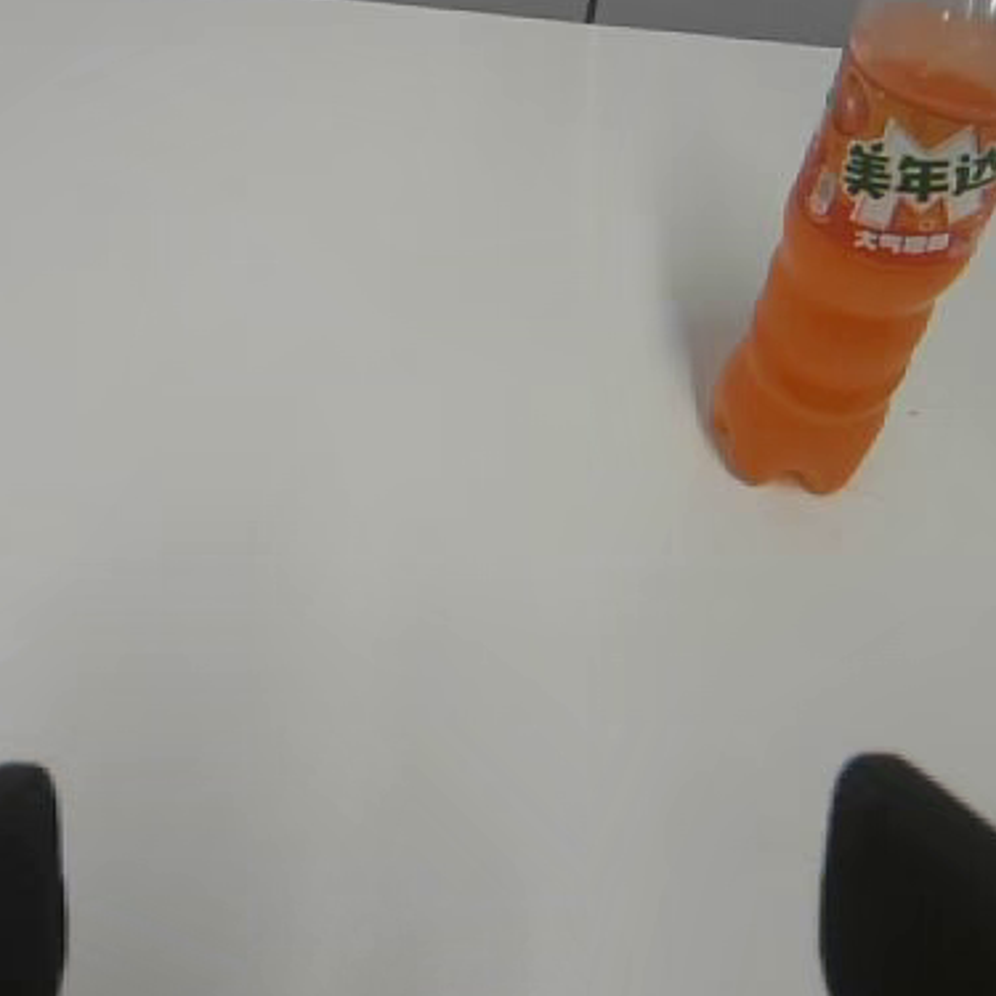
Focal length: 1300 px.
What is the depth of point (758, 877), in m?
0.373
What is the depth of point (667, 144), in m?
0.633
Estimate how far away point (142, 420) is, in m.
0.474
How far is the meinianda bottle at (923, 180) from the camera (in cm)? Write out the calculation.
Actual span ≈ 5.8 cm
Edge pixels: (816, 133), (993, 212)
Span in the image = √((993 - 816)² + (212 - 133)²) = 194 px
Distance = focal length · actual span / span in the image = 1300 · 5.8 / 194 = 38.9 cm
